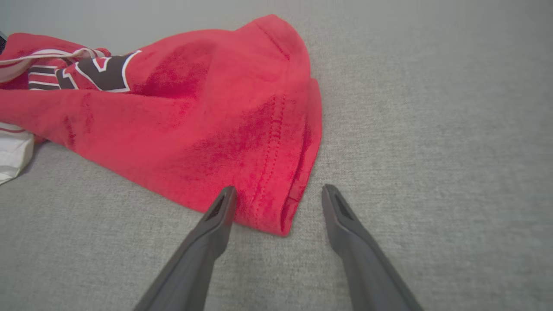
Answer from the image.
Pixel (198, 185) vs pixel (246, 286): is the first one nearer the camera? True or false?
false
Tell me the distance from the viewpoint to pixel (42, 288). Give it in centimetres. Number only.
12.1
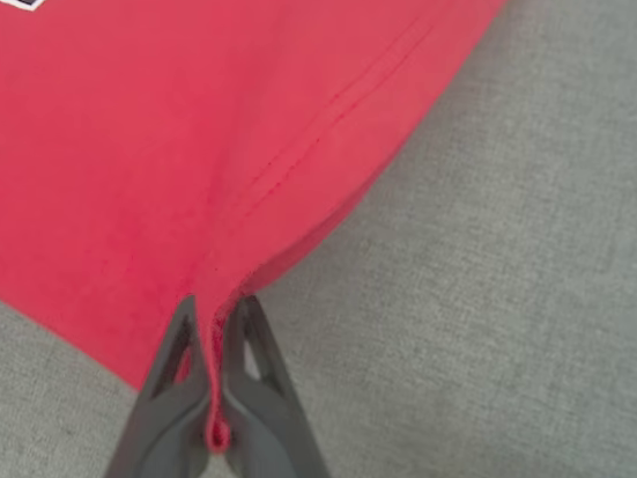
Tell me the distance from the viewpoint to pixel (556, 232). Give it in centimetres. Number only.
18.8
